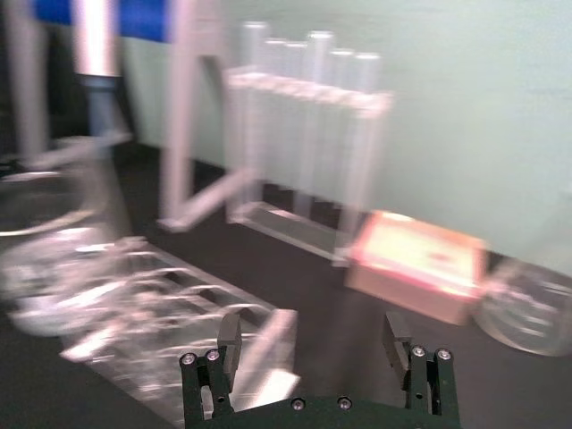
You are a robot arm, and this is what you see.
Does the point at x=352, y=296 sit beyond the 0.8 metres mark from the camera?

No

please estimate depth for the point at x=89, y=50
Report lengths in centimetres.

I'd say 38.0 centimetres.

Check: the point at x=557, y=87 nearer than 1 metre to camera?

Yes

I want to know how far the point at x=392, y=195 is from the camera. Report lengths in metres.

Close to 0.805 metres.

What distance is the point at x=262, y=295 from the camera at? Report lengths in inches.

The camera is 14.2 inches from the point at x=262, y=295.

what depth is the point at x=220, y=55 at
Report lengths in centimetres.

About 39.6 centimetres.

